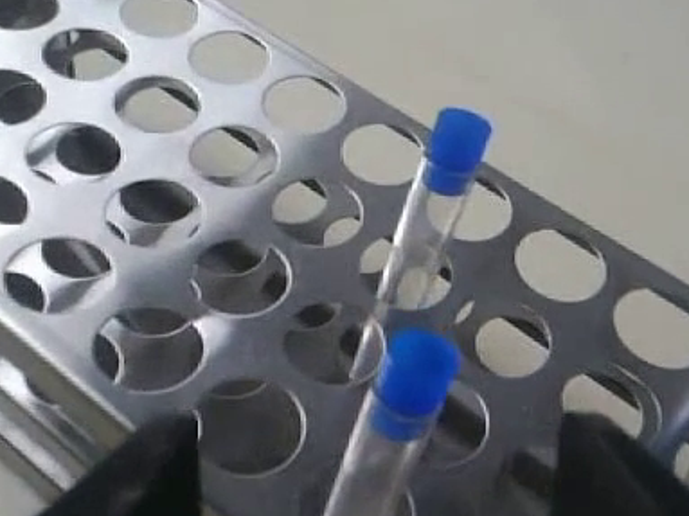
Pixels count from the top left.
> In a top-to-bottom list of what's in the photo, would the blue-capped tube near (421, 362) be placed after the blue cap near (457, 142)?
yes
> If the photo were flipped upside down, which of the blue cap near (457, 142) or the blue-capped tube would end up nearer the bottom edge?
the blue cap
